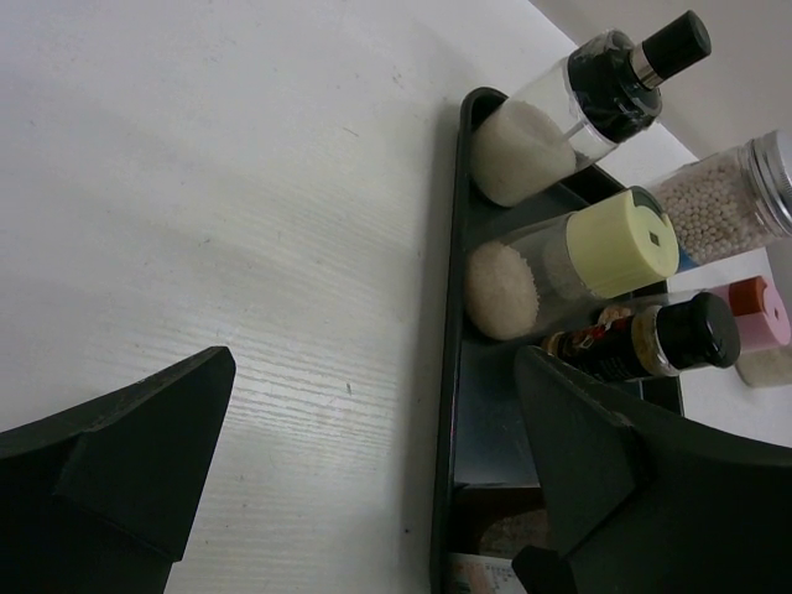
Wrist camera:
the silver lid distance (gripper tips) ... 9.6 in
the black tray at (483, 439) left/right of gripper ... Right
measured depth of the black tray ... 10.7 in
